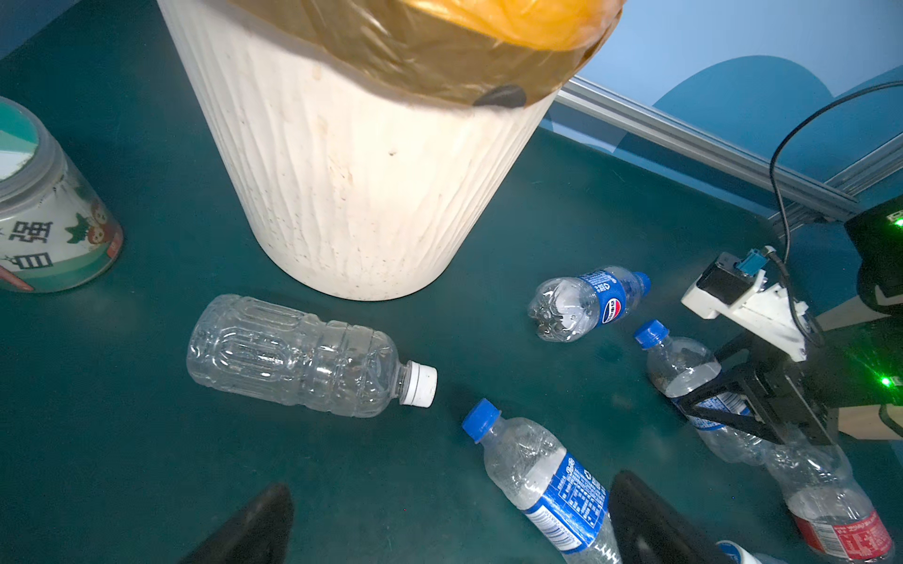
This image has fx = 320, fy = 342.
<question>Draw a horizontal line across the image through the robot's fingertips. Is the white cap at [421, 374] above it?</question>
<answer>yes</answer>
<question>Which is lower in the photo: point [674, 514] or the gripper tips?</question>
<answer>point [674, 514]</answer>
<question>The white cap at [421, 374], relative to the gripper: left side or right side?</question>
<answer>left</answer>
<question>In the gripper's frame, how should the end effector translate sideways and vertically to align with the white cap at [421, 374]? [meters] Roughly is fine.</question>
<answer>0.02m left; 0.06m down</answer>
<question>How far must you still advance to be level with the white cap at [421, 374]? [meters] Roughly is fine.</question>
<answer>0.12m</answer>
